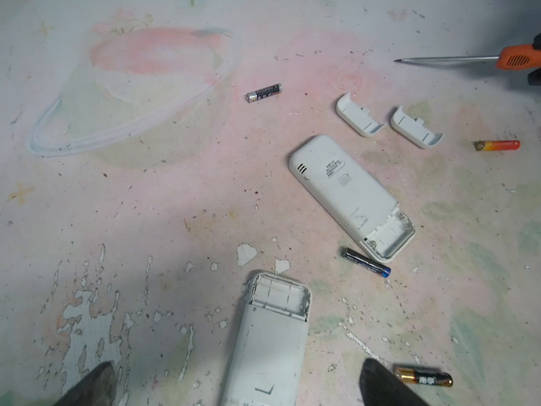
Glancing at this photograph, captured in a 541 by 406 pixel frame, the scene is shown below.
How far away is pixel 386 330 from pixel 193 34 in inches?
15.26

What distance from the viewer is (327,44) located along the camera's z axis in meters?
0.362

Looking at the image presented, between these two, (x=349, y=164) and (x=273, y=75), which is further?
(x=273, y=75)

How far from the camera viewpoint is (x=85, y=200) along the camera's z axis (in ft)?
0.745

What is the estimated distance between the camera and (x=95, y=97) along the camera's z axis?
0.274m

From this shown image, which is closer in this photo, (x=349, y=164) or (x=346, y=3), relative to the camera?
(x=349, y=164)

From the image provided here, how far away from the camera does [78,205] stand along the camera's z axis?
0.224 m

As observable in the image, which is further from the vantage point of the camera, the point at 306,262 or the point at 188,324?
the point at 306,262

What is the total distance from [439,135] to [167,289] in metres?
0.339

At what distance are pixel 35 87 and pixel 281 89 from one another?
0.944ft

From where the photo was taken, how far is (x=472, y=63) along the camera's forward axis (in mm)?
386

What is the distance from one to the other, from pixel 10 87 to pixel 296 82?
0.339 m

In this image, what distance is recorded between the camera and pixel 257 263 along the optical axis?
232 mm

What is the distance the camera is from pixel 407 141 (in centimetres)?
31.7

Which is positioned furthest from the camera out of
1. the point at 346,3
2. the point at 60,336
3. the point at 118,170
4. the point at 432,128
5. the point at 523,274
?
the point at 346,3

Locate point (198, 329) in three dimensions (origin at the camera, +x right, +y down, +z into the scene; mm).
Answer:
(-63, 103, 201)

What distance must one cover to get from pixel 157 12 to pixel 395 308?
1.440 feet

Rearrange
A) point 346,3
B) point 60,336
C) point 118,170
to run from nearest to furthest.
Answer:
point 60,336, point 118,170, point 346,3

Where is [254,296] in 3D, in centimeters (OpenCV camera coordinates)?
(-1.5, 7.7, 21.3)

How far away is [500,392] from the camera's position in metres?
0.226

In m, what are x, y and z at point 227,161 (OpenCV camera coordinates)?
(-0.049, -0.040, 0.269)

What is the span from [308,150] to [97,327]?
252 mm

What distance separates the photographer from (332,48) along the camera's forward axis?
0.361 m
